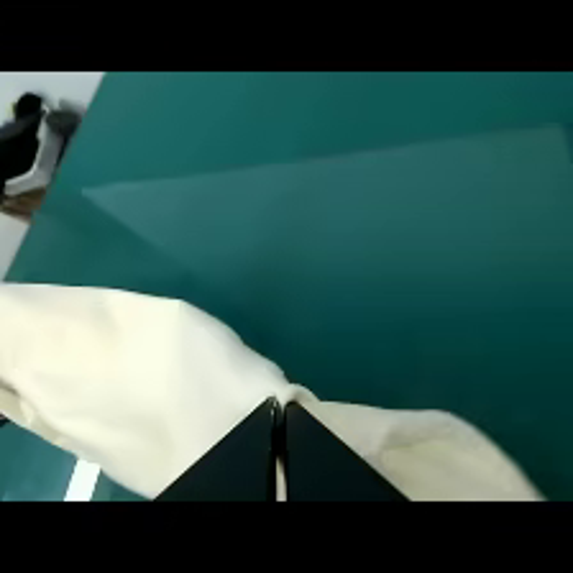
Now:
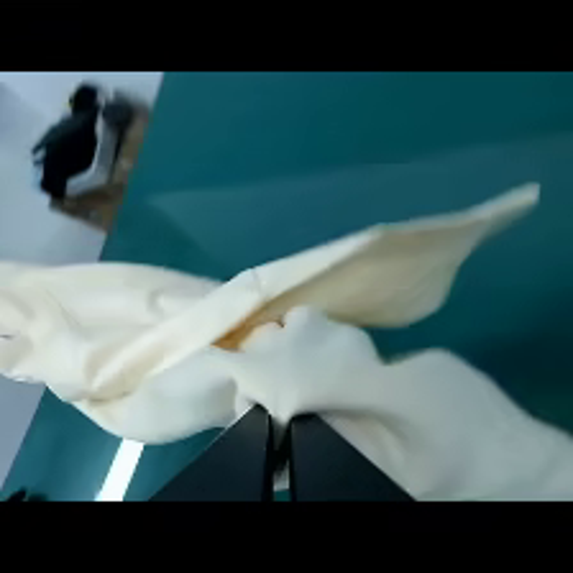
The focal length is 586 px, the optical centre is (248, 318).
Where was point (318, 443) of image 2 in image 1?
on the gripper
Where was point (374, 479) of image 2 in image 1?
on the gripper
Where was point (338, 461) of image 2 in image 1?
on the gripper
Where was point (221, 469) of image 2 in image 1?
on the gripper
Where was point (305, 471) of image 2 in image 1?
on the gripper
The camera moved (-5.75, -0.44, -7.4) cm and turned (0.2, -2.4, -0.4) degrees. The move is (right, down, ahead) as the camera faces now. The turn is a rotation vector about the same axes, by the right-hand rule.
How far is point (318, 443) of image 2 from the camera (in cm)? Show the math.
In image 1: it moves with the camera, so can't triangulate
Depth by eye ~ 16.2 cm
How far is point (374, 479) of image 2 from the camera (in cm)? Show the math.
In image 1: it moves with the camera, so can't triangulate
Depth by eye ~ 13.8 cm
